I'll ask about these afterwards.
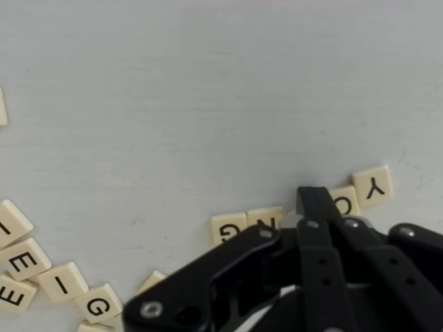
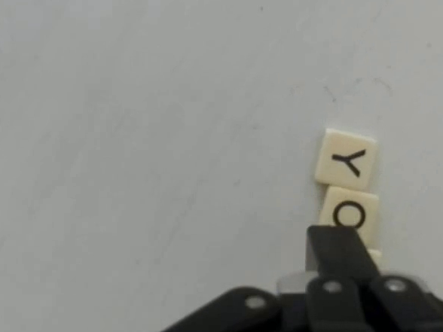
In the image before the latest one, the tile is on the left.
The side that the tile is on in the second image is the right.
